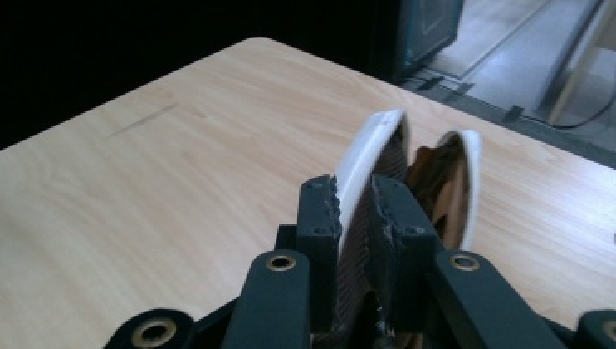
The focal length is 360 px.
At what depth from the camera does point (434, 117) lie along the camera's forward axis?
0.41 m

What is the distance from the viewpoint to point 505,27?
2066mm

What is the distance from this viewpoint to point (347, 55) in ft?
4.56

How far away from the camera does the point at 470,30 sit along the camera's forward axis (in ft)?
6.73

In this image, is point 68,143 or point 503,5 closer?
point 68,143

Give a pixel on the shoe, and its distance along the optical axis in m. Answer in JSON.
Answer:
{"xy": [377, 152], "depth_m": 0.194}

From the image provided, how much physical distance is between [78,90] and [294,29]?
75.0 centimetres

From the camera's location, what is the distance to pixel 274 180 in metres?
0.34

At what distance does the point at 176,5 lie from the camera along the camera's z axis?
3.085ft

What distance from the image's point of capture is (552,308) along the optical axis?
0.786ft

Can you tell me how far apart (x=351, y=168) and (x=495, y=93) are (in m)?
1.66

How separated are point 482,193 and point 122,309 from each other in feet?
1.01

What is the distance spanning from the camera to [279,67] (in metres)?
0.51

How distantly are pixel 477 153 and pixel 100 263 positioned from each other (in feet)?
0.94

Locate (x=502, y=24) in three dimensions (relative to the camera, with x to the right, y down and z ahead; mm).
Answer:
(1150, -889, 2105)

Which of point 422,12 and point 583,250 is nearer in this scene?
point 583,250

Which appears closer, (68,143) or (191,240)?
(191,240)

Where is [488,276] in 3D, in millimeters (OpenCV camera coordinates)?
(34, 19, 66)
